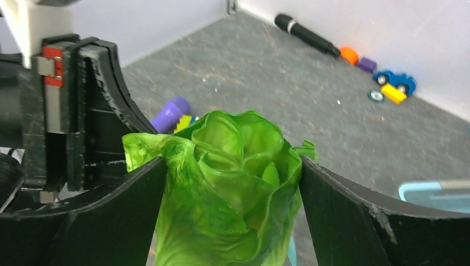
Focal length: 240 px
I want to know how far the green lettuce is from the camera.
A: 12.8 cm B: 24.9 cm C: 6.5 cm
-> A: 12.8 cm
